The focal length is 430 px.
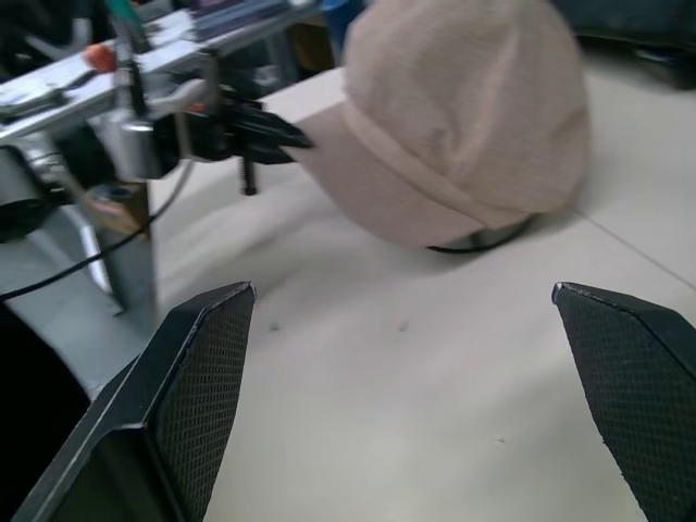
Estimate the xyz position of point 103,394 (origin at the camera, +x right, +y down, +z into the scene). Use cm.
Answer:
(-3.4, 1.9, 6.1)

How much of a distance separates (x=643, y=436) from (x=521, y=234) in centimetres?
31.0

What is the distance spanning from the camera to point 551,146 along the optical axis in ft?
1.00

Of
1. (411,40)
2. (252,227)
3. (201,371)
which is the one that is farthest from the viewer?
(252,227)

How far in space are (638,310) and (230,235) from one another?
0.44 m

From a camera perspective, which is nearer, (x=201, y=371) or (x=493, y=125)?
(x=201, y=371)

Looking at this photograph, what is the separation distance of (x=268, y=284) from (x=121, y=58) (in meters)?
0.21

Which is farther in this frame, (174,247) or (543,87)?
(174,247)

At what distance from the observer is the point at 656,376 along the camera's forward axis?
0.07 meters

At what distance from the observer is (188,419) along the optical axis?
65mm

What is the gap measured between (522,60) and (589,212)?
151mm

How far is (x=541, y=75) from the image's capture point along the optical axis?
11.26 inches

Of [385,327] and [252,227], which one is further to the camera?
[252,227]

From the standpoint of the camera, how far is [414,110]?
29.7 centimetres

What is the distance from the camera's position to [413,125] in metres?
0.30

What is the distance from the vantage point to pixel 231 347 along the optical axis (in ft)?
0.27

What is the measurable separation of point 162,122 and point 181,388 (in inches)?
11.44

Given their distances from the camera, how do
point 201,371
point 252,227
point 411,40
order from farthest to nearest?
point 252,227, point 411,40, point 201,371

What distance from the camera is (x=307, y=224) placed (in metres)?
0.44

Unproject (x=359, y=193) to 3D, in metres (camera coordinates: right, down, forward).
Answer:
(0.013, -0.052, 0.332)

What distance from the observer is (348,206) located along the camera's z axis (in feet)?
1.09

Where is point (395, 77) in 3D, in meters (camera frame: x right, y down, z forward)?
(0.035, -0.124, 0.290)

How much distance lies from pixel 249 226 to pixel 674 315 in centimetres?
43.5
